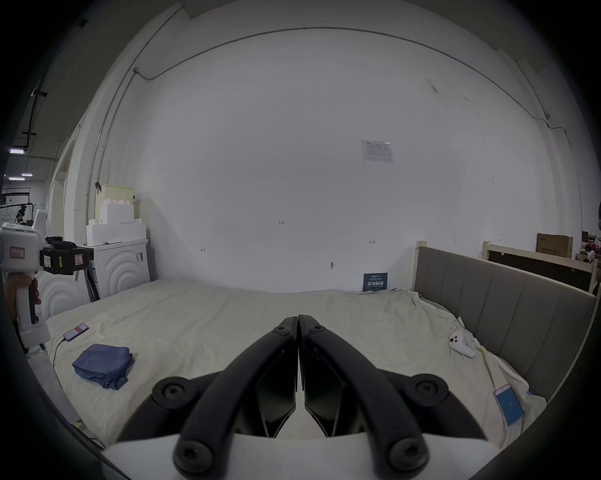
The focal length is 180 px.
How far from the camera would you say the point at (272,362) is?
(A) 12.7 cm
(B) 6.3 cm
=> (B) 6.3 cm
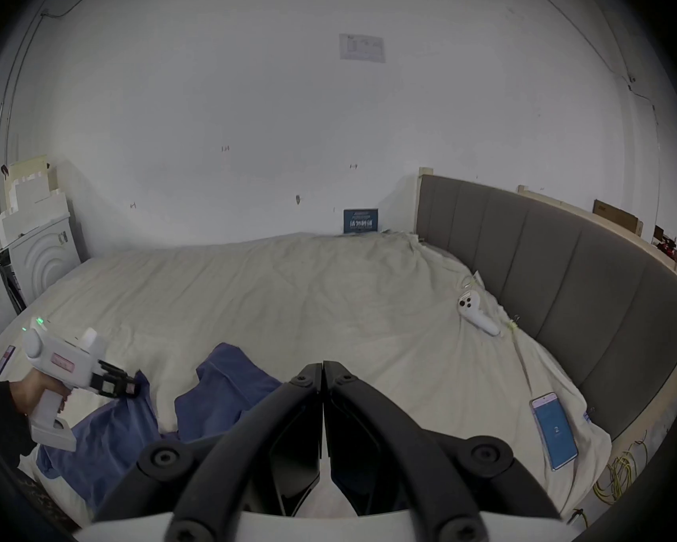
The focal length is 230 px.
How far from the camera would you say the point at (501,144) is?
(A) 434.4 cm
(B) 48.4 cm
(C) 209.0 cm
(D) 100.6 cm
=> (D) 100.6 cm
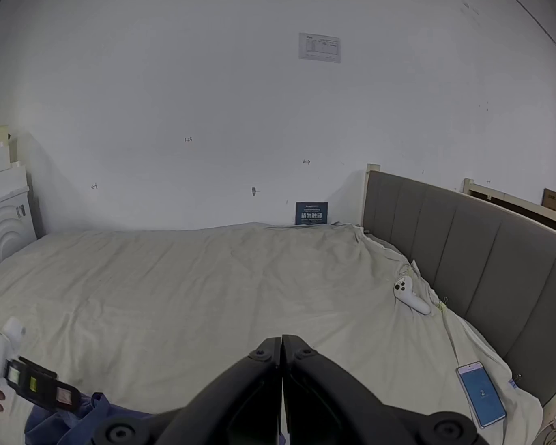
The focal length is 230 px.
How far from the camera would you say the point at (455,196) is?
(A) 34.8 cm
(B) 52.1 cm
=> (B) 52.1 cm
